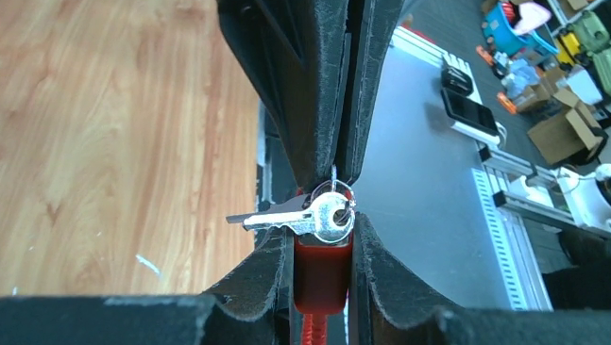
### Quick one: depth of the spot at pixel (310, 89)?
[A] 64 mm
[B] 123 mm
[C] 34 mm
[B] 123 mm

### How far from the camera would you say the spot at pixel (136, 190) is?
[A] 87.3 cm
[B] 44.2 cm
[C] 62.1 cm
[B] 44.2 cm

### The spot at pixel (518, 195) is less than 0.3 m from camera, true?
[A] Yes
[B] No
[B] No

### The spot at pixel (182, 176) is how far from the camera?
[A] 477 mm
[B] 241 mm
[A] 477 mm

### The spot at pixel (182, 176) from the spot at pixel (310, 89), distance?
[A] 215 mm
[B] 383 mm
[B] 383 mm

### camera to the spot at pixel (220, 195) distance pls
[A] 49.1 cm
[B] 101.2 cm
[A] 49.1 cm

